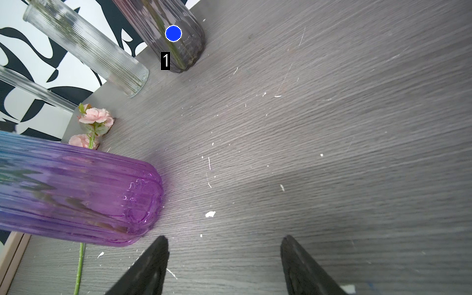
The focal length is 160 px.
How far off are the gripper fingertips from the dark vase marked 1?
29 cm.
